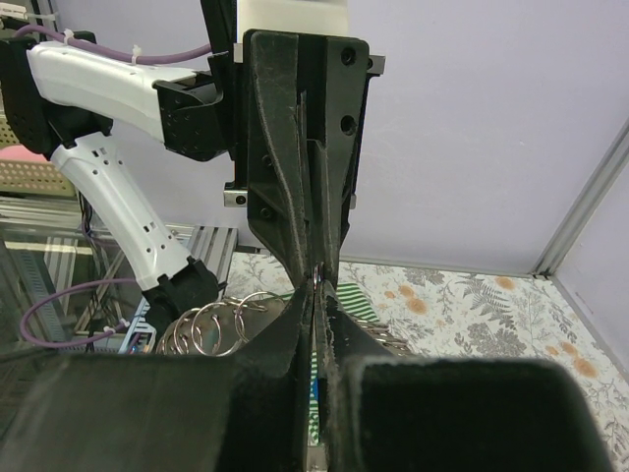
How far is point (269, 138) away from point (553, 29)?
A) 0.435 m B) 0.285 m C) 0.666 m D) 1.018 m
C)
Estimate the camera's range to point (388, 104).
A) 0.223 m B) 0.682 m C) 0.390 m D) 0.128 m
B)
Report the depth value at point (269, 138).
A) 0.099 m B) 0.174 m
B)
